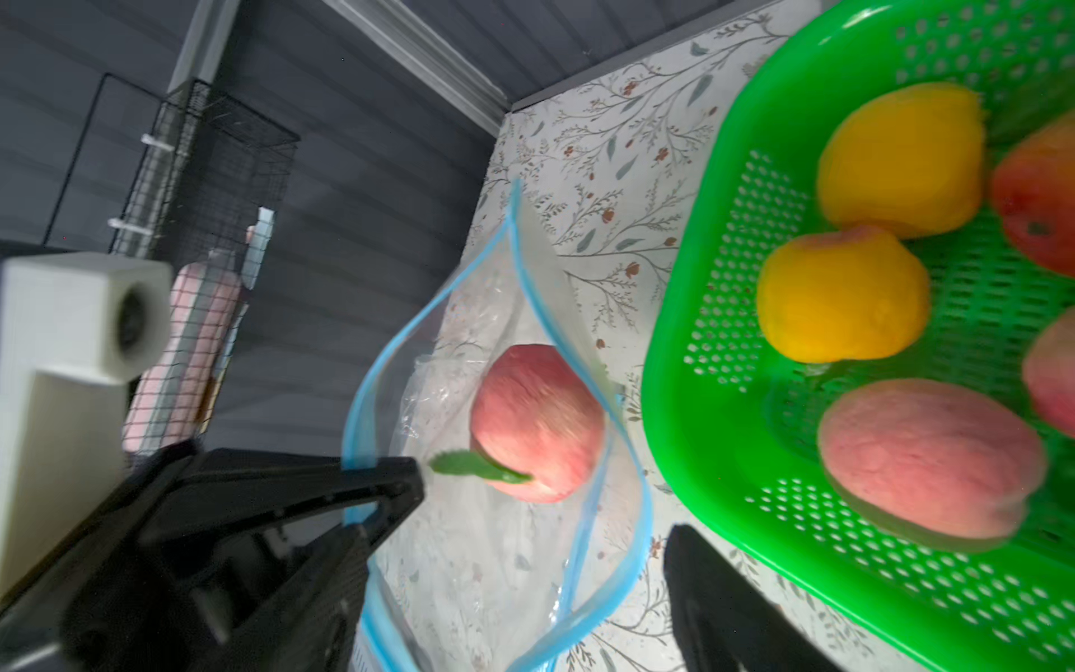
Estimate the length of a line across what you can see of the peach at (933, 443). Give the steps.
Actual size ~ 5.7 cm
Opposite edges: (916, 526), (946, 383)
Size in the image = sqrt((946 - 916)**2 + (526 - 383)**2) = 146 px
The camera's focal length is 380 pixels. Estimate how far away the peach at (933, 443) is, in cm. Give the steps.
Depth = focal length * actual size / size in the image = 380 * 5.7 / 146 = 14.8 cm
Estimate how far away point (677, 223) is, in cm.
34.6
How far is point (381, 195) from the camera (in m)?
0.583
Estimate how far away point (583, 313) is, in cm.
40.3
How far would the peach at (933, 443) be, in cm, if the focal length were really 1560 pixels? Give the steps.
Depth = focal length * actual size / size in the image = 1560 * 5.7 / 146 = 60.9 cm
